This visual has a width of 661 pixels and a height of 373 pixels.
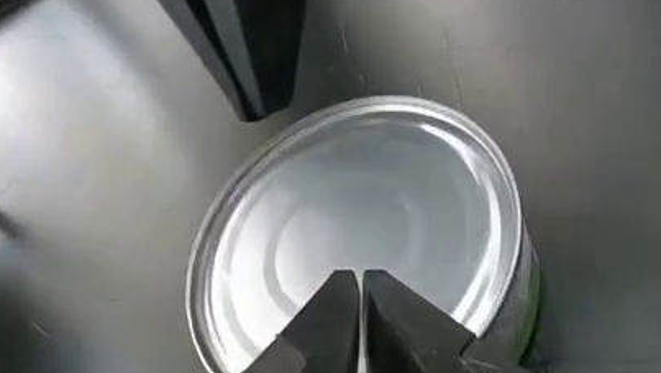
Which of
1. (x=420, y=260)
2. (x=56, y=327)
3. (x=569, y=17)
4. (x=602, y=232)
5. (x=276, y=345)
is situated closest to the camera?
(x=276, y=345)

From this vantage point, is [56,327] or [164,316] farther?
[56,327]

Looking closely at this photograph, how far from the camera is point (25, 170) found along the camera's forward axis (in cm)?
29.8

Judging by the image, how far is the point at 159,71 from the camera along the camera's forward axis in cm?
28.9

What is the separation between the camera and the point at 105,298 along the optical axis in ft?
0.67

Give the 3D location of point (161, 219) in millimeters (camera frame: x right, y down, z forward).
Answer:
(-70, 14, 216)

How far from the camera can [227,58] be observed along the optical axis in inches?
5.55

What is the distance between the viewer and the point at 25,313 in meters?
0.22

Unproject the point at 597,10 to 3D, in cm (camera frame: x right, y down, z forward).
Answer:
(8.6, -5.7, 17.6)

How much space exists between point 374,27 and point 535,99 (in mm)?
83

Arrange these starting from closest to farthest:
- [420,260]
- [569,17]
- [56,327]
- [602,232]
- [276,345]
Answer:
[276,345]
[420,260]
[602,232]
[569,17]
[56,327]

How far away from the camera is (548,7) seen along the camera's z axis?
18.6 cm

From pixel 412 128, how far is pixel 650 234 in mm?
62

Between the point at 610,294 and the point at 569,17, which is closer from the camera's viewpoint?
the point at 610,294

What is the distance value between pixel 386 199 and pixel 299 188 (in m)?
0.02

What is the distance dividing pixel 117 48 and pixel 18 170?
0.10m

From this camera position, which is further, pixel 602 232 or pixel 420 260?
pixel 602 232

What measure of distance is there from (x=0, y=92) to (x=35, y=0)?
5.22 inches

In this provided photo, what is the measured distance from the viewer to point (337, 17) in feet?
0.79

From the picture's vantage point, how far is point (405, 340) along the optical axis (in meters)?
0.07

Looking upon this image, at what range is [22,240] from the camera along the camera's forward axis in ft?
0.84

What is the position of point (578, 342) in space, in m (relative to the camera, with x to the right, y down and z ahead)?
(0.056, 0.035, 0.121)

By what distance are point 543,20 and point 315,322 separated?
150 mm
